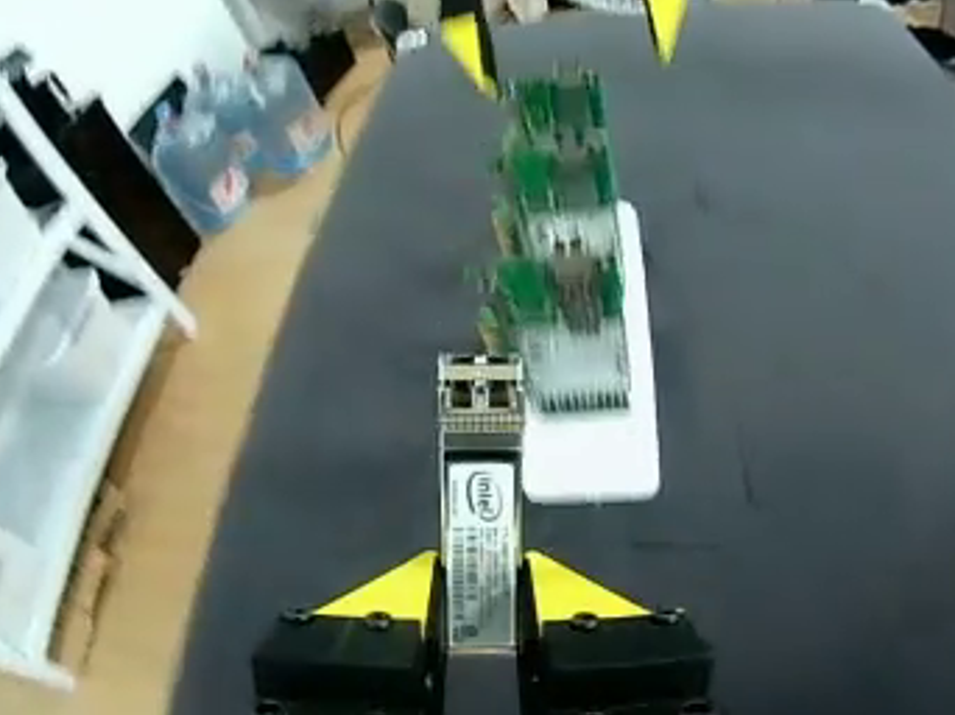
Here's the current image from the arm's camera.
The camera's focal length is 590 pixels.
Prompt: If the arm drove the camera straight at either of the white label seen at column 481, row 546 or the module seen at column 554, row 294 at the same speed, which would leave more time to stop before impact?
Response: The module

Prompt: If you wanted to hide one of these under the other, which would go underneath, the module seen at column 554, row 294 or the white label seen at column 481, row 546?
Response: The white label

Prompt: A scanner reads this picture one horizontal line at a time, beginning with the top line. Which of the module seen at column 554, row 294 or the white label seen at column 481, row 546 does it reach first?
Response: The module

Prompt: Of the statements the module seen at column 554, row 294 is nearer or the white label seen at column 481, row 546 is nearer, regarding closeness to the lens, which one holds?
Response: The white label is nearer

